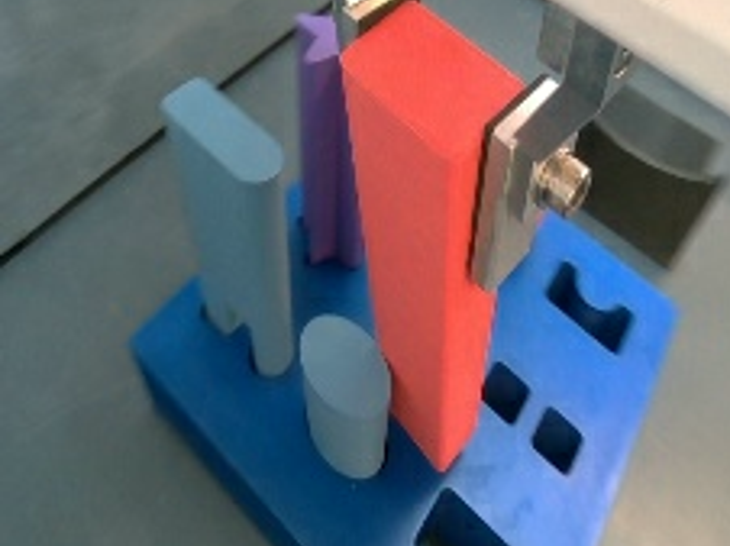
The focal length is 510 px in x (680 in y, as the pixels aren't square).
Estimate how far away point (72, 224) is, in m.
0.346
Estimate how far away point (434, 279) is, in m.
0.141
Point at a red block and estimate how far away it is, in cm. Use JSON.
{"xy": [421, 95], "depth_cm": 11.7}
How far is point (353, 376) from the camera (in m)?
0.208
